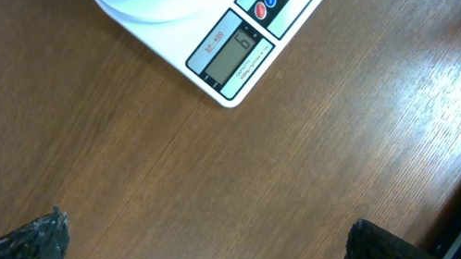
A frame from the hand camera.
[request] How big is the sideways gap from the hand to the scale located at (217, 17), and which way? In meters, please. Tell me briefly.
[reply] Estimate: 0.005 meters to the right.
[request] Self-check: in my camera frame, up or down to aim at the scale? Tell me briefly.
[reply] Up, as the camera sees it.
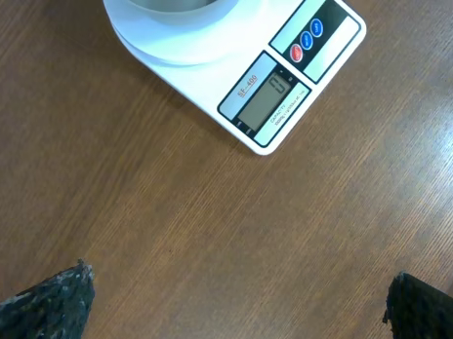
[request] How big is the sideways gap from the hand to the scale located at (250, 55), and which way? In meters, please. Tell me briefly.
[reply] Estimate: 0.005 meters to the right.
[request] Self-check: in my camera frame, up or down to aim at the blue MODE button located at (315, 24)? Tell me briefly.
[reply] Up, as the camera sees it.
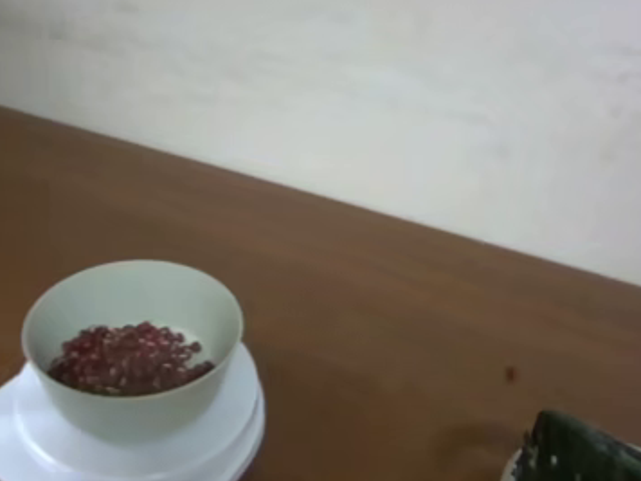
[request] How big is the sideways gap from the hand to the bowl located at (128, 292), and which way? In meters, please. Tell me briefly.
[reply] Estimate: 0.080 meters to the left.
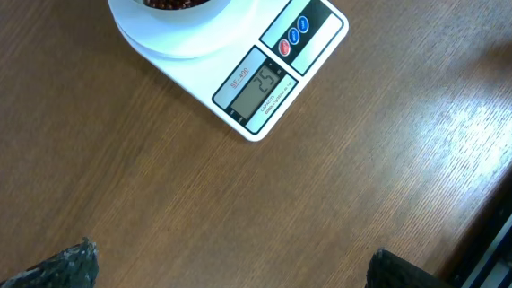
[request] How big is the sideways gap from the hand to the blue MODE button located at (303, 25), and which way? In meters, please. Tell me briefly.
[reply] Estimate: 0.065 meters to the right.
